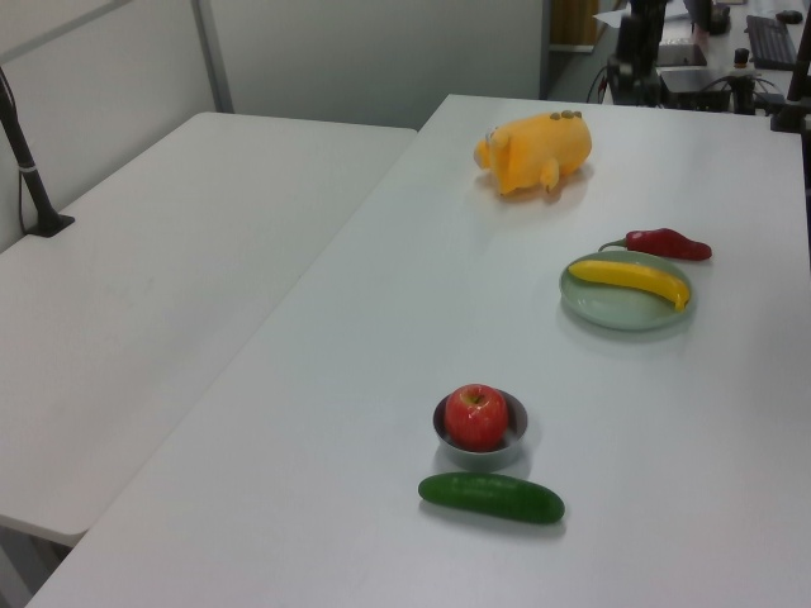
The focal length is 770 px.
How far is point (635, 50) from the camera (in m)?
1.049
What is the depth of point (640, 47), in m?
1.083
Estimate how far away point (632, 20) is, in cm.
106.5
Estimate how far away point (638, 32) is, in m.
1.043
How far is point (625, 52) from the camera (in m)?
1.056
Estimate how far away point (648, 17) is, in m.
1.056
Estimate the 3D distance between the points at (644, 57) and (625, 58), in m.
0.026
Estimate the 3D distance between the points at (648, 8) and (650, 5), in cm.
0.4
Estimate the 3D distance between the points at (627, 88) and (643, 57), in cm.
4.4
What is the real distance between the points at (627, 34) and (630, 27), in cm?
3.0
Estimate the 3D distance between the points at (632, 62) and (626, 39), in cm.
3.1
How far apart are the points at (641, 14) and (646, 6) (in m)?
0.011
